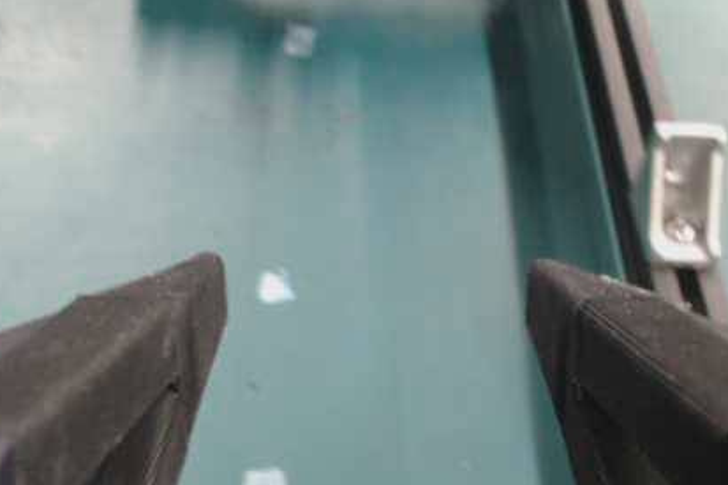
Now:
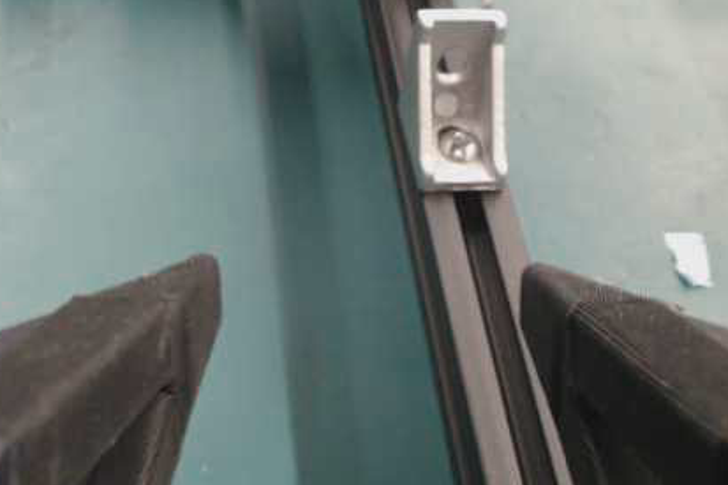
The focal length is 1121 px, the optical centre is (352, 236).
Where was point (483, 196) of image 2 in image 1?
[699, 272]
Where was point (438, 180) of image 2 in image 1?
[664, 258]
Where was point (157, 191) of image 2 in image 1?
[426, 250]
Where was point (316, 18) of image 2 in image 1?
[547, 115]
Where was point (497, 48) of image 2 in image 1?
[716, 157]
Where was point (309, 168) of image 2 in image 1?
[544, 239]
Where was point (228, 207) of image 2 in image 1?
[481, 266]
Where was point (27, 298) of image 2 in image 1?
[332, 327]
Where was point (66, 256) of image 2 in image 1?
[359, 296]
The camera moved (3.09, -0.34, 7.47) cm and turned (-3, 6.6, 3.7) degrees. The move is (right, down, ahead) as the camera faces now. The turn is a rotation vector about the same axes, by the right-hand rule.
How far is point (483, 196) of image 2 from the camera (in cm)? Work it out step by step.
Same point in image 1: (699, 272)
Lens distortion: small
Corrected for the turn = (699, 272) rotated by (3, -6.6, -3.7) degrees = (562, 195)
Shift in x = 562 - 483 = 79 px
Pixels from centre = 562 - 352 = 210 px
Depth = (focal length · move right - pixels from centre · move ahead) / shift = (1121 · 3.09 - 210 · 7.47) / 79 = (3463.89 - 1568.7) / 79 = 1895.19 / 79 = 24.0 cm
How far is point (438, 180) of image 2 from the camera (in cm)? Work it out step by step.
Same point in image 1: (664, 258)
Lens distortion: small
Corrected for the turn = (664, 258) rotated by (3, -6.6, -3.7) degrees = (528, 184)
Shift in x = 528 - 438 = 90 px
Pixels from centre = 528 - 352 = 176 px
Depth = (focal length · move right - pixels from centre · move ahead) / shift = (1121 · 3.09 - 176 · 7.47) / 90 = (3463.89 - 1314.72) / 90 = 2149.17 / 90 = 23.9 cm
